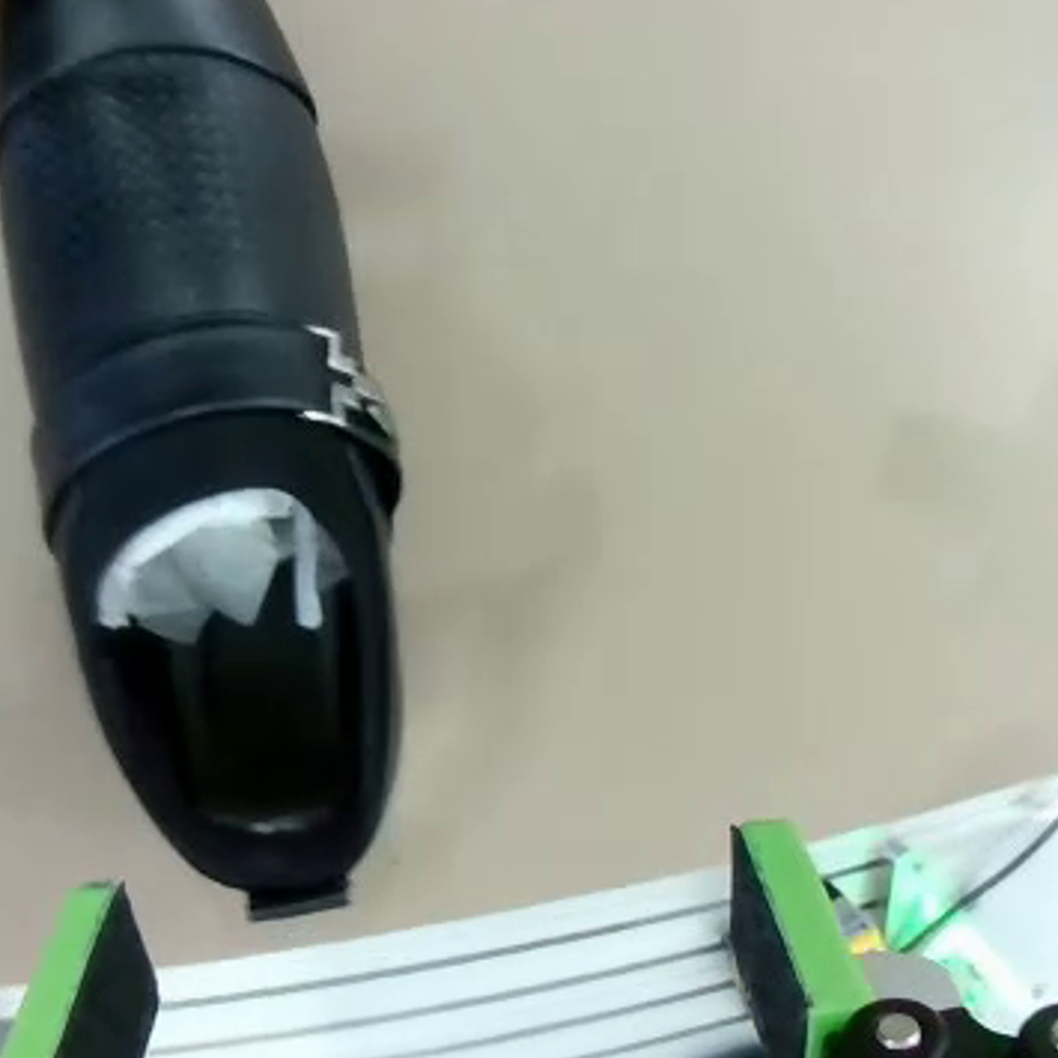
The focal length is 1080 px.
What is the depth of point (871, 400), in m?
0.342
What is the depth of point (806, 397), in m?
0.337
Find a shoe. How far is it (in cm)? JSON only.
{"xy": [216, 448], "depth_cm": 21.2}
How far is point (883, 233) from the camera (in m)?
0.327
